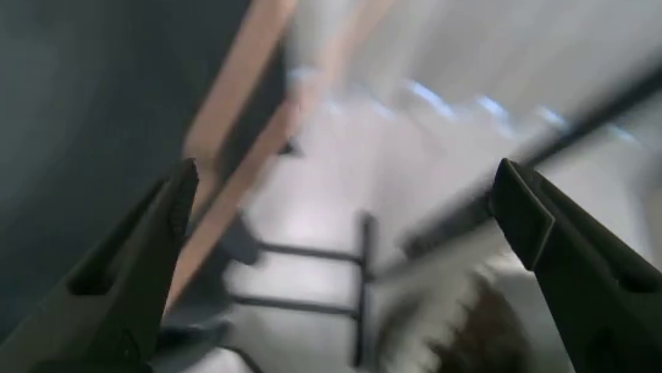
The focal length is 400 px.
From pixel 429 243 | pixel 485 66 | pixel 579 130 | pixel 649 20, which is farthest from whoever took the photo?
pixel 485 66

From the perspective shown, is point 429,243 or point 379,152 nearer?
point 429,243

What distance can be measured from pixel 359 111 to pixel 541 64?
52.3 cm

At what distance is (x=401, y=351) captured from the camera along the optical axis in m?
0.728

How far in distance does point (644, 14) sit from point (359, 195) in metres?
0.778

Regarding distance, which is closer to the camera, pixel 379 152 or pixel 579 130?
pixel 579 130

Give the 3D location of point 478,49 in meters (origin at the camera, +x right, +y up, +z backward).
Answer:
(0.390, 0.363, -1.049)

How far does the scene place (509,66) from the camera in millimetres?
1097

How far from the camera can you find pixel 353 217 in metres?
1.153

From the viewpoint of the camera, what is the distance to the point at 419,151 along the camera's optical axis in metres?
1.252

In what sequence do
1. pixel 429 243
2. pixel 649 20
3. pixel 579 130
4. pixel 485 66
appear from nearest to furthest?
pixel 579 130, pixel 429 243, pixel 649 20, pixel 485 66

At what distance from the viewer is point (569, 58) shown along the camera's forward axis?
1.011 m

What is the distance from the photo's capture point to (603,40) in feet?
3.064

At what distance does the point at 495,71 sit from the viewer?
3.663 ft

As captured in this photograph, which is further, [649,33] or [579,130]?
[649,33]

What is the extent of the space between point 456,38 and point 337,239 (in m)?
0.624

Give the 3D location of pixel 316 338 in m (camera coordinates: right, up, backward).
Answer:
(-0.037, -0.394, -1.023)

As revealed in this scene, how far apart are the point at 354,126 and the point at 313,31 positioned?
318mm

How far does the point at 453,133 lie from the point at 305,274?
0.655 metres

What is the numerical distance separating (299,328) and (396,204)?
44.7 cm

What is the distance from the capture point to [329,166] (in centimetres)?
119.7

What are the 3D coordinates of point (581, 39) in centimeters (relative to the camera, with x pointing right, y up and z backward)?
(60.0, 35.1, -94.7)

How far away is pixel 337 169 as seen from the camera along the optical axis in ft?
3.929
